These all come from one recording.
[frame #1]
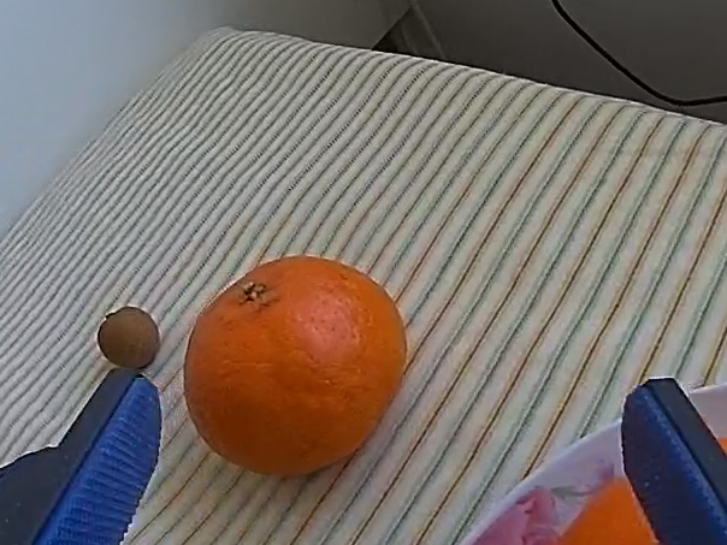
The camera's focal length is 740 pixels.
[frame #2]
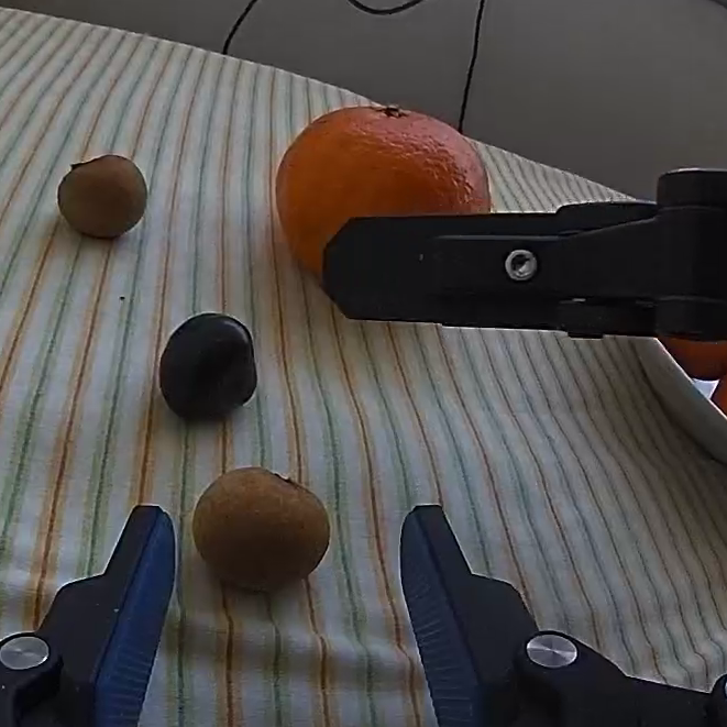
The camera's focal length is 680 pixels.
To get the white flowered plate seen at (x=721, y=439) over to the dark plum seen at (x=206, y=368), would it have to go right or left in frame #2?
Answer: Left
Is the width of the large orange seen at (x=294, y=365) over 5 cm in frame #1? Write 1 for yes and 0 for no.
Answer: 1
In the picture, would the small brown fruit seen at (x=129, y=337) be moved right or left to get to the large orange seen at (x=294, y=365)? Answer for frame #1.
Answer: Right
